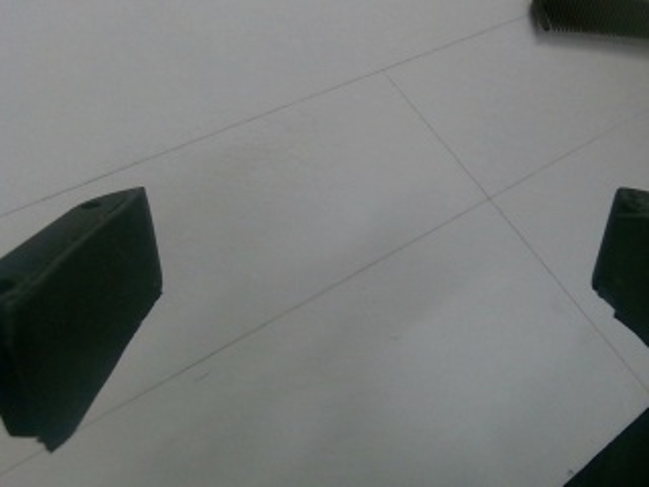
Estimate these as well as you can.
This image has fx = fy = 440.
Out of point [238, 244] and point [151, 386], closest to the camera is point [151, 386].
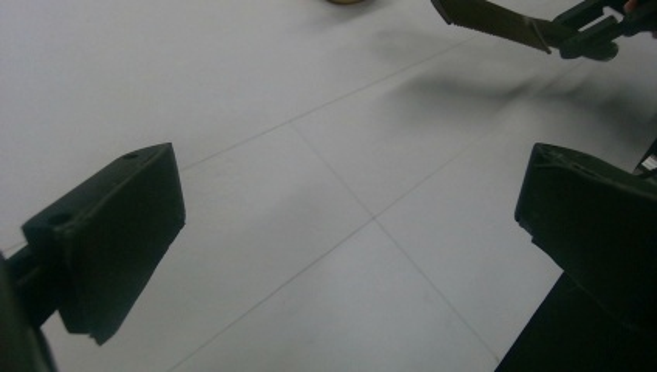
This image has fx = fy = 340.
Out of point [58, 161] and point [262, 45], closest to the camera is point [58, 161].
